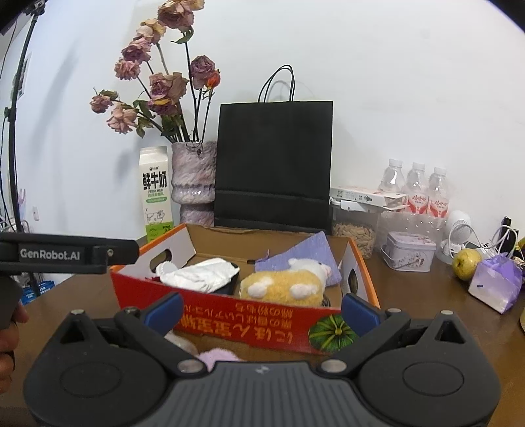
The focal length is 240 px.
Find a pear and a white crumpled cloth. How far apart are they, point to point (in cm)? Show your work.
Pear: pixel (464, 259), depth ≈ 37.5 cm
White crumpled cloth: pixel (200, 272), depth ≈ 33.8 cm
Difference across the image ≈ 50.4 cm
Depth difference = 37.5 − 33.8 = 3.7 cm
Total distance = √(difference across the image² + depth difference²) = √(50.4² + 3.7²) = 50.5 cm
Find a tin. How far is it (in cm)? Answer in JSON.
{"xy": [409, 251], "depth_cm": 43.2}
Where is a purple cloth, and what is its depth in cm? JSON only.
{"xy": [302, 251], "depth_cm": 42.5}
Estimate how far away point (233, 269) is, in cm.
37.0
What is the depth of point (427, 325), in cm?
7.5
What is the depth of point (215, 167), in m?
0.55
